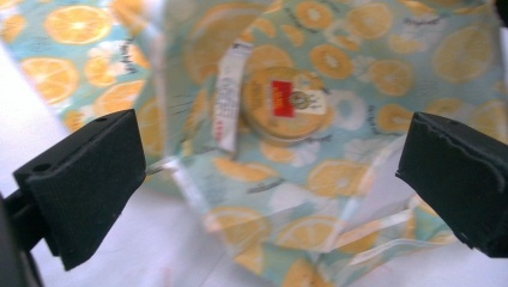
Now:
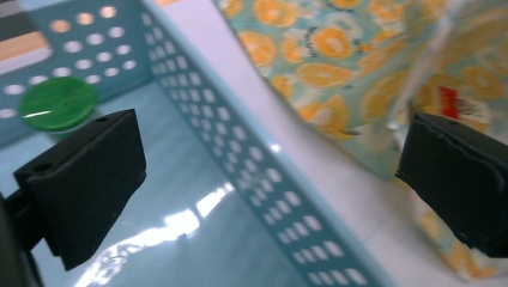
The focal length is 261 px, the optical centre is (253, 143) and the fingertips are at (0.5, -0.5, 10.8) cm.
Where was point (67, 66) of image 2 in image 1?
out of view
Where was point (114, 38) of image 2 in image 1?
out of view
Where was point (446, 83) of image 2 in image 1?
[280, 75]
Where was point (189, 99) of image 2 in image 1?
out of view
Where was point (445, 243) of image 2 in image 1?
[274, 276]
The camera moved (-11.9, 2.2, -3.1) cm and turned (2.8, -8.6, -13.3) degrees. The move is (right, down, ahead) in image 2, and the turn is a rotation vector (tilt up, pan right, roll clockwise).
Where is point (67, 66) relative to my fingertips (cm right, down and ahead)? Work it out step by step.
In image 1: out of view, so can't triangulate
Depth ~ 18.1 cm
Right of the camera ~ -13.1 cm
Down from the camera ~ -5.4 cm
Offset = (right, down, depth) - fingertips = (-13.1, -5.4, 18.1) - (0.5, -0.5, 10.8) = (-13.6, -4.9, 7.3) cm
Between the fingers? no
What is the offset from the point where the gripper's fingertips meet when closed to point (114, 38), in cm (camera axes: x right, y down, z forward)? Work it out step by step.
In image 1: out of view, so can't triangulate
Depth ~ 18.7 cm
Right of the camera ~ -10.1 cm
Down from the camera ~ -7.6 cm
Offset = (right, down, depth) - fingertips = (-10.1, -7.6, 18.7) - (0.5, -0.5, 10.8) = (-10.6, -7.1, 7.9) cm
Between the fingers? no
